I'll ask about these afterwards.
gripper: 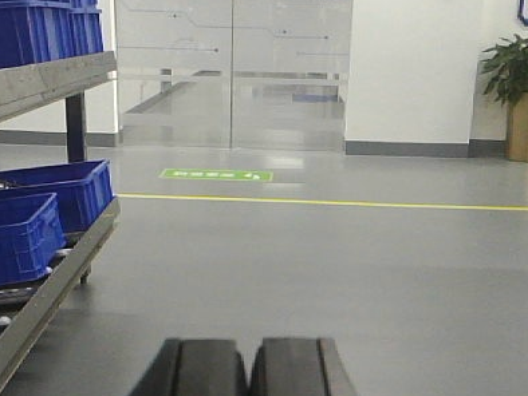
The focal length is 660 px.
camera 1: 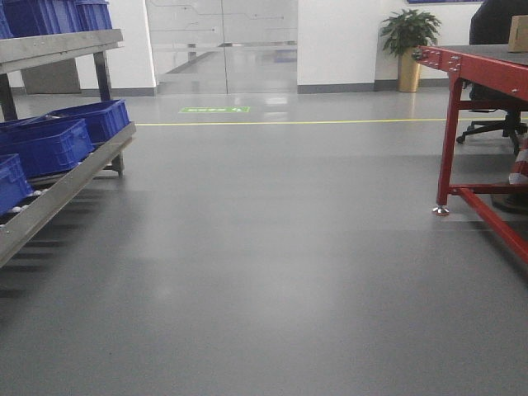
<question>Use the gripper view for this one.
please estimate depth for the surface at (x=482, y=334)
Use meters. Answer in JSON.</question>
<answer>{"answer_m": 2.28}</answer>
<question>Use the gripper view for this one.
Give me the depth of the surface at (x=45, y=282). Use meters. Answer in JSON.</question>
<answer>{"answer_m": 1.63}</answer>
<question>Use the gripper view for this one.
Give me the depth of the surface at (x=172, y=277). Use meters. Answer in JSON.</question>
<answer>{"answer_m": 2.69}</answer>
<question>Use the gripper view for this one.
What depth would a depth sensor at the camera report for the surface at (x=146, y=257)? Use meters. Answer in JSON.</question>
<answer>{"answer_m": 2.90}</answer>
